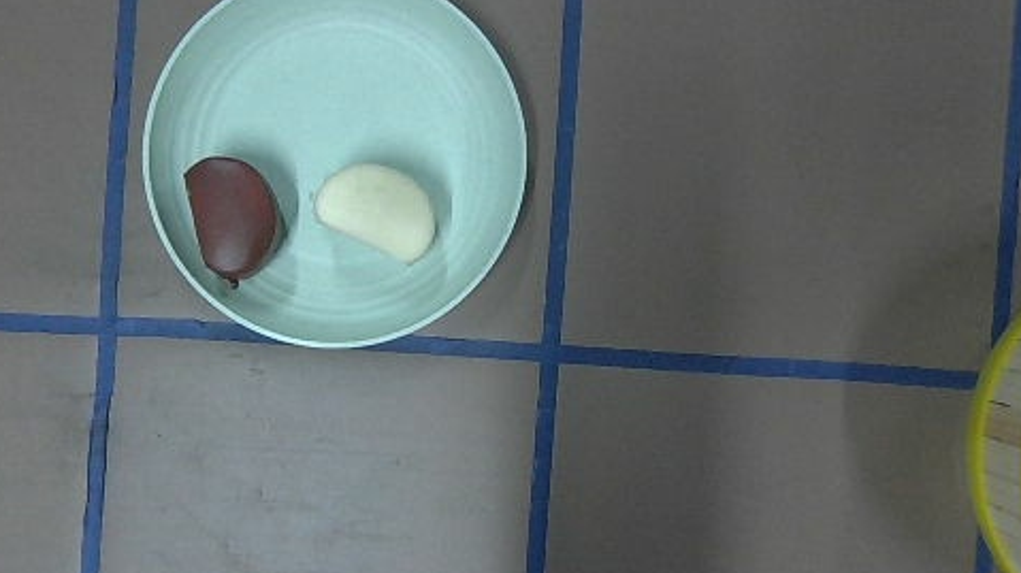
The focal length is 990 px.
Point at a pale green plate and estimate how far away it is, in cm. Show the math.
Location: (342, 30)
Edges: (148, 203), (520, 110)
Size in the image = sqrt((520 - 148)**2 + (203 - 110)**2) = 383 px
Physical size ~ 20.2 cm
Depth = focal length * physical size / size in the image = 990 * 20.2 / 383 = 52.2 cm
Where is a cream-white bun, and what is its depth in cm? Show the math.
Location: (378, 211)
Edges: (325, 181), (435, 233)
Size in the image = sqrt((435 - 325)**2 + (233 - 181)**2) = 122 px
Physical size ~ 6.2 cm
Depth = focal length * physical size / size in the image = 990 * 6.2 / 122 = 50.3 cm
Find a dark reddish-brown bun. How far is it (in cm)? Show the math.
Location: (237, 220)
Edges: (222, 158), (251, 274)
Size in the image = sqrt((251 - 222)**2 + (274 - 158)**2) = 120 px
Physical size ~ 6.1 cm
Depth = focal length * physical size / size in the image = 990 * 6.1 / 120 = 50.3 cm
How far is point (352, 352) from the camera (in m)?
0.541
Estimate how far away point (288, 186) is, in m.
0.539
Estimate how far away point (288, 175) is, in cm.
53.9
